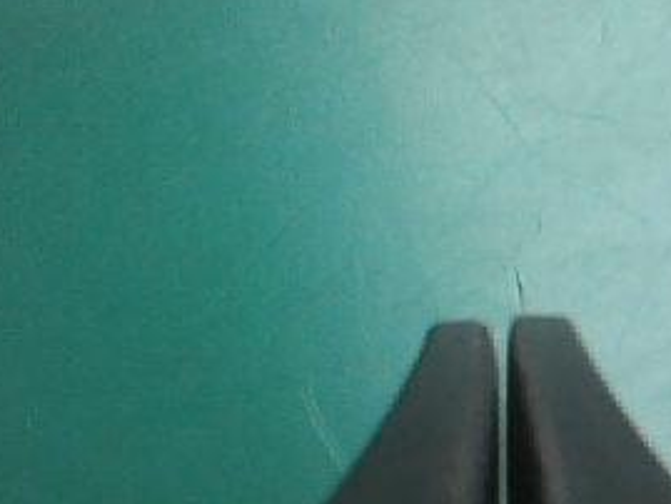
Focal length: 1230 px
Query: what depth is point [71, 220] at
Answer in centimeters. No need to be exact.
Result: about 31 centimeters
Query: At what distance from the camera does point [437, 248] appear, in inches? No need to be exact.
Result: about 12 inches
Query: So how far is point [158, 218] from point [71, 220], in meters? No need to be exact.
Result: about 0.02 meters
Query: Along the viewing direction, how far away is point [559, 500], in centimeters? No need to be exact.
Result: about 9 centimeters
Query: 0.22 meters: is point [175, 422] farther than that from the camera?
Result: yes
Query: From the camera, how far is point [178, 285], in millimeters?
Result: about 306 millimeters
